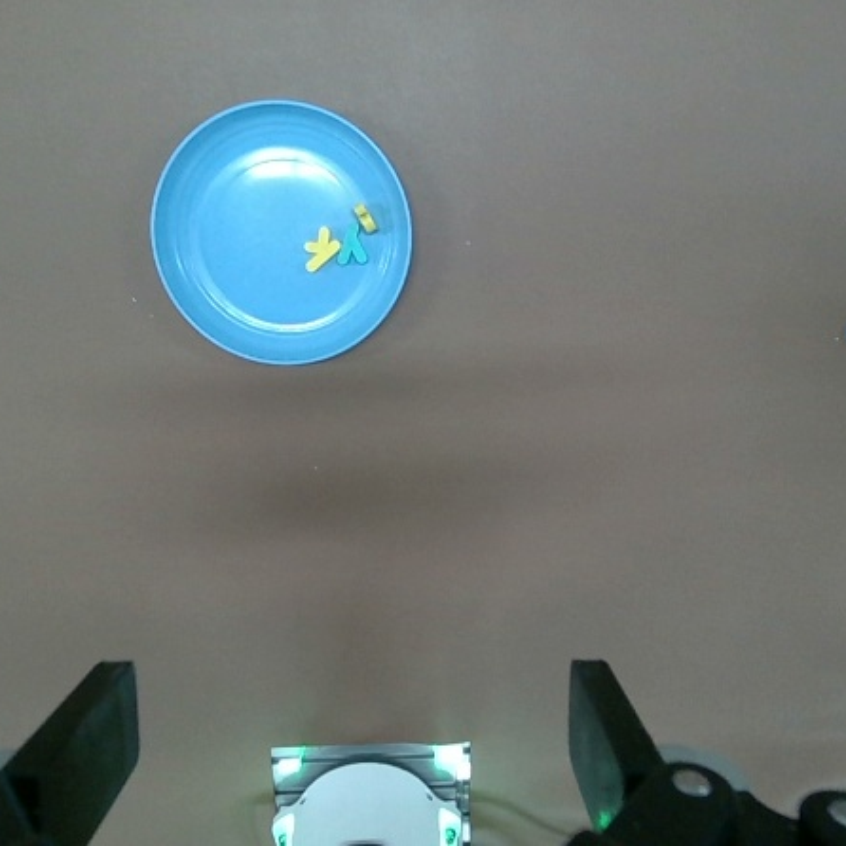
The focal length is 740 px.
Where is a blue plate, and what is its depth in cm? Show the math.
Location: (272, 173)
Opposite edges: (281, 101), (281, 363)
Size in pixels = 363 - 101 = 262 px
Real size ≈ 19.8 cm
Depth = focal length * real size / size in pixels = 740 * 19.8 / 262 = 55.9 cm
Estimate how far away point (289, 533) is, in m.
0.65
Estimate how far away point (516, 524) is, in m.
0.66
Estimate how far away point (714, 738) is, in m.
0.73
